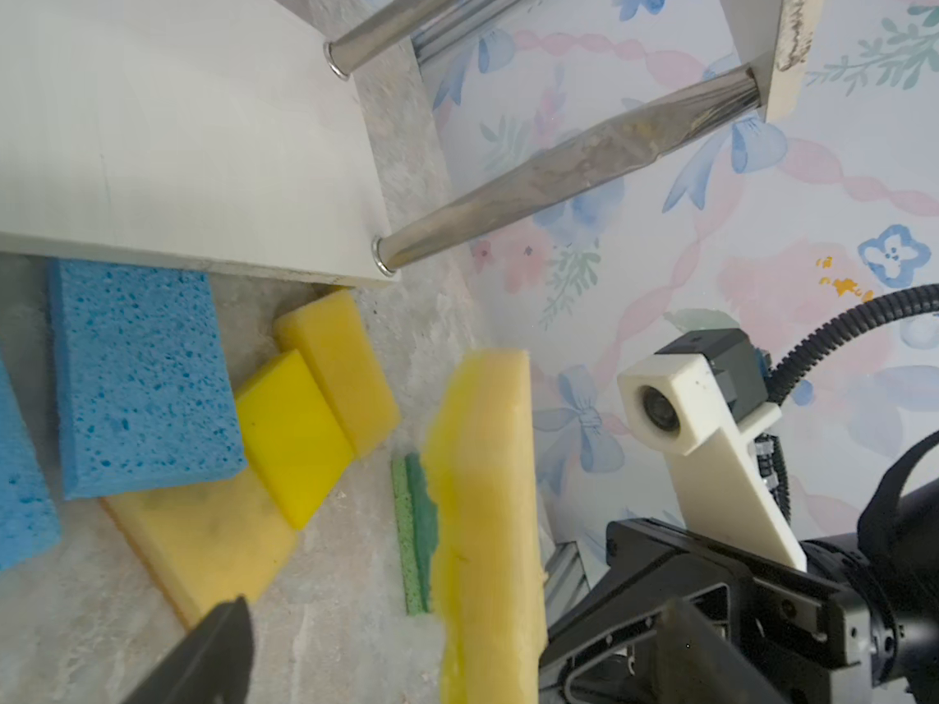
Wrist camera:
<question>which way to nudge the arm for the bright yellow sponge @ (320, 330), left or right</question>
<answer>left</answer>
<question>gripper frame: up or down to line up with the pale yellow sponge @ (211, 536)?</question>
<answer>down</answer>
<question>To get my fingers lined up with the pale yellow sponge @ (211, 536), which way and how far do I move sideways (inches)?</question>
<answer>left 4.8 inches</answer>
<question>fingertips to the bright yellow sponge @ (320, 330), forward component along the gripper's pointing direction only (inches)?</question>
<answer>11.5 inches</answer>
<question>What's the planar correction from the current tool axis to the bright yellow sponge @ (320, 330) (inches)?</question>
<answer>left 3.6 inches and down 3.9 inches</answer>
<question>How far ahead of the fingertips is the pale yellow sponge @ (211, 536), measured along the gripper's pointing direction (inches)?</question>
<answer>5.9 inches</answer>
